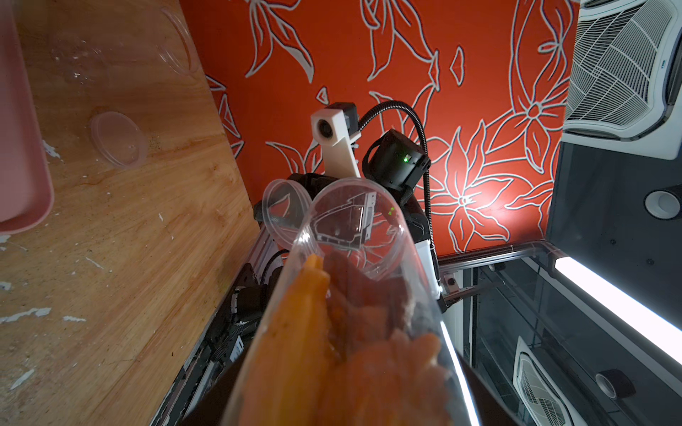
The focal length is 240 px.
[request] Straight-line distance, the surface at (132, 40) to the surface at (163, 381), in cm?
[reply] 45.1 cm.
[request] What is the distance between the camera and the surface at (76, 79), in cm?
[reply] 26.6 cm.
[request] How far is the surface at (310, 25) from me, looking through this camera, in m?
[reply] 0.590 m.
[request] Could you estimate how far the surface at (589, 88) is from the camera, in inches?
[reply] 65.2 in.
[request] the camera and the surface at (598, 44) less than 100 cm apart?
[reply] No.
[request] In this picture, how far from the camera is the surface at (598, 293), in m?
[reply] 0.608 m.
